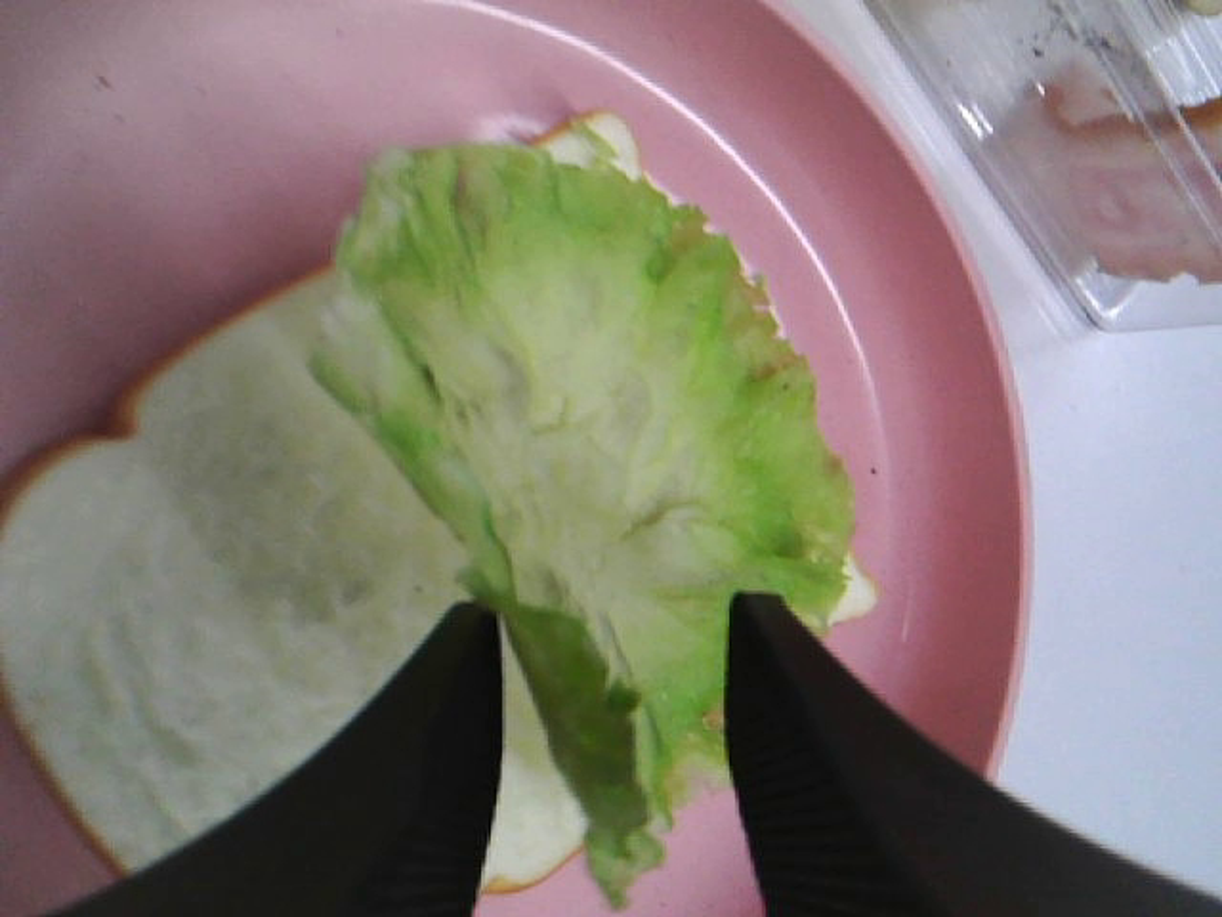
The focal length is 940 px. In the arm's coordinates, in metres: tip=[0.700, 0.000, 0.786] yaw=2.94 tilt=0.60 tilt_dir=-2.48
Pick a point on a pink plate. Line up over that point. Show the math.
Pink plate: pixel (188, 142)
Going straight down, the gripper lands at: (479, 613)
Offset right in the image ≈ -0.051 m
Offset up in the image ≈ 0.077 m
Image right, in the arm's axes = (cos(yaw), sin(yaw)) = (cos(2.94), sin(2.94)) = (-0.980, 0.200)
Image up, in the arm's axes = (-sin(yaw), cos(yaw)) = (-0.200, -0.980)
Move = offset right · image right + offset up · image up = -0.051 · (-0.980, 0.200) + 0.077 · (-0.200, -0.980) = (0.035, -0.086) m
New position = tip + move = (0.700, 0.000) + (0.035, -0.086) = (0.735, -0.086) m
Length of the move = √(0.035² + (-0.086)²) = 0.093 m
Lined up before moving (within 0.02 m)? 0.093 ≥ 0.02, so no
